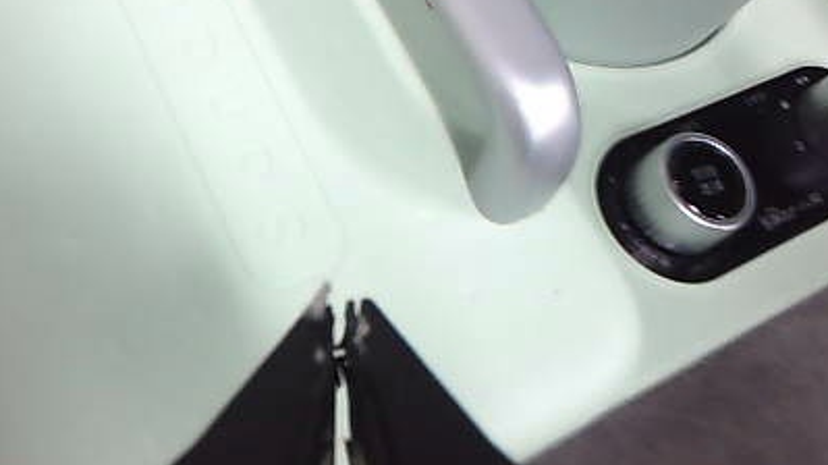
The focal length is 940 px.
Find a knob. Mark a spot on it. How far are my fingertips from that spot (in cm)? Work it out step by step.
Where the fingertips would meet: at (348, 333), depth ≈ 12.3 cm
Knob: at (692, 187), depth ≈ 28.4 cm
Ahead = object depth - fingertip depth = 28.4 - 12.3 = 16.1 cm
Right of the fingertips ≈ 10.4 cm
Down from the fingertips ≈ -0.5 cm
Straight-line distance = √(ahead² + right² + down²) = √(16.1² + 10.4² + (-0.5)²) = 19.2 cm
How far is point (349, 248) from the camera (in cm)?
23.1
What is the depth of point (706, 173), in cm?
28.8
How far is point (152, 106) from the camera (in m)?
0.234
